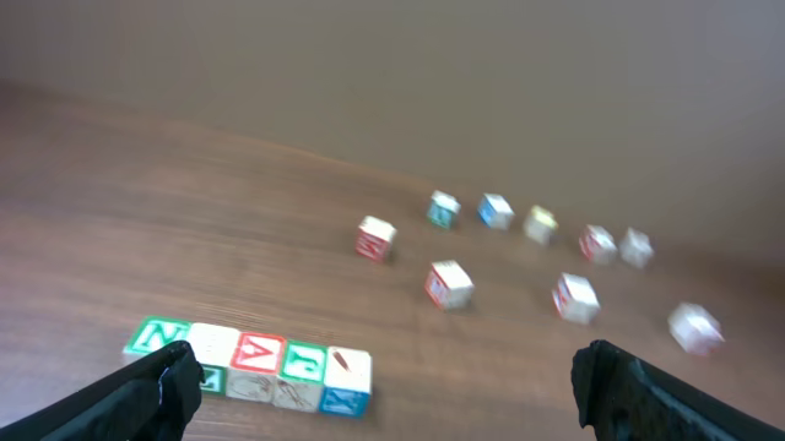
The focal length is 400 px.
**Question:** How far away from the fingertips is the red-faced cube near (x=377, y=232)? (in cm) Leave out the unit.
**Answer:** 31.8

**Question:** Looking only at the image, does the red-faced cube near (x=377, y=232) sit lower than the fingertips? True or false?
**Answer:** False.

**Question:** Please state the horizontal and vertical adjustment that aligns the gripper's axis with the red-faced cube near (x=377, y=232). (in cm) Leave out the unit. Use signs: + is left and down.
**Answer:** [1.7, 11.9]

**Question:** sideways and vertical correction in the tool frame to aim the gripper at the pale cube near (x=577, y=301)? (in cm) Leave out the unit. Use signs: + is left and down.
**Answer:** [-19.2, 18.5]

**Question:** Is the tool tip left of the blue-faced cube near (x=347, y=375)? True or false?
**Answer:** False.

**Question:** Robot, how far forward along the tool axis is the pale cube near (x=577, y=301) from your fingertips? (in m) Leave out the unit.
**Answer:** 0.264

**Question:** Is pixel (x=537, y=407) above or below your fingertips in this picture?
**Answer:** Below.

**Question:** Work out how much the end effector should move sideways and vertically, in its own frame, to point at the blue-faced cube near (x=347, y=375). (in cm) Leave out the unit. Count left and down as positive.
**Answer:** [2.9, 13.2]

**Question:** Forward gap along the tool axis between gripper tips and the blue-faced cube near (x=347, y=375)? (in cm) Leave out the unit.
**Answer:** 11.8

